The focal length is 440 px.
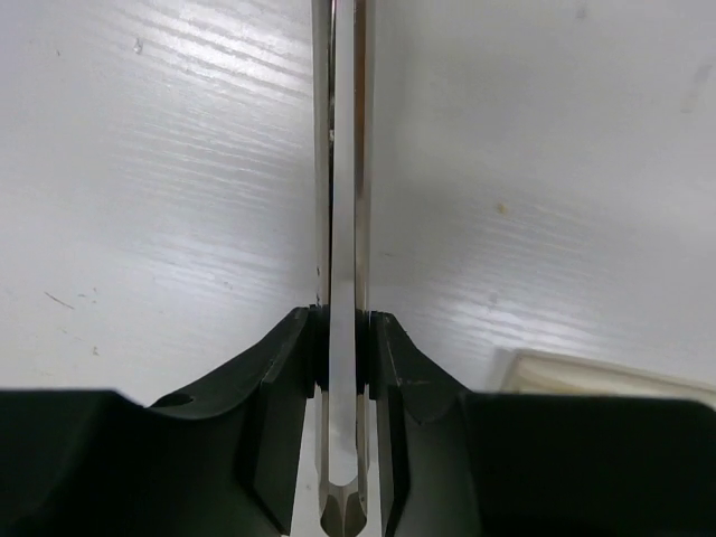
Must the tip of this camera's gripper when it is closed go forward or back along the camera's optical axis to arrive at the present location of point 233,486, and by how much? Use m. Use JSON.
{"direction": "back", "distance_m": 0.085}

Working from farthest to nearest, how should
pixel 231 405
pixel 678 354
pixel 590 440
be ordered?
pixel 678 354
pixel 231 405
pixel 590 440

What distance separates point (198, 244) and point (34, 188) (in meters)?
0.057

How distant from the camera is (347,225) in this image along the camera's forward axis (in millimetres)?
146

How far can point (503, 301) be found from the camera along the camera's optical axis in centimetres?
16.9

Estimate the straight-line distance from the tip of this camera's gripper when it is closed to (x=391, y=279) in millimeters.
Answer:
27

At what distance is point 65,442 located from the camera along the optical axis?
3.3 centimetres

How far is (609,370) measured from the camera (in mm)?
180

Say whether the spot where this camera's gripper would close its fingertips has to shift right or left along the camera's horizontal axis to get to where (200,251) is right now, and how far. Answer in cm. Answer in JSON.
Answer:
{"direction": "left", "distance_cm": 5.1}

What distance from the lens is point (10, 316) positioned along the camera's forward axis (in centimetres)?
16.8

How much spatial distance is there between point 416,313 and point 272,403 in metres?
0.092

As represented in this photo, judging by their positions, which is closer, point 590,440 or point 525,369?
point 590,440

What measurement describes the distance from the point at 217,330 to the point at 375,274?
0.066 meters

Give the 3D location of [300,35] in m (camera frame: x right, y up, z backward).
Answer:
(-0.017, 0.071, -0.131)

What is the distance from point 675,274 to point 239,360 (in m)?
0.162

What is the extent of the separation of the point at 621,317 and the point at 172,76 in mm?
183

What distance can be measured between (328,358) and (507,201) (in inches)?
3.23

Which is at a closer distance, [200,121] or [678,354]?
[200,121]

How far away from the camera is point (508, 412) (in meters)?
0.033

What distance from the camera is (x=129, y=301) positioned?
0.166 metres

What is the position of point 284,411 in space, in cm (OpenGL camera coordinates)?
(-1.7, -3.2, -10.2)

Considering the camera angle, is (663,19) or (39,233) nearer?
(663,19)

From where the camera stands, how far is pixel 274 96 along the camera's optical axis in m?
0.138

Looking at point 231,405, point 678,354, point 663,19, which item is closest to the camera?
point 231,405

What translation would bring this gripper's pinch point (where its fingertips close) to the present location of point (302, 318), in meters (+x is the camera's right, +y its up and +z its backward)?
(-0.011, 0.002, 0.013)

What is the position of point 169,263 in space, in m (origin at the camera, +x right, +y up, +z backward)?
(-0.069, 0.003, -0.160)

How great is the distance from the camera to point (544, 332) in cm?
17.4
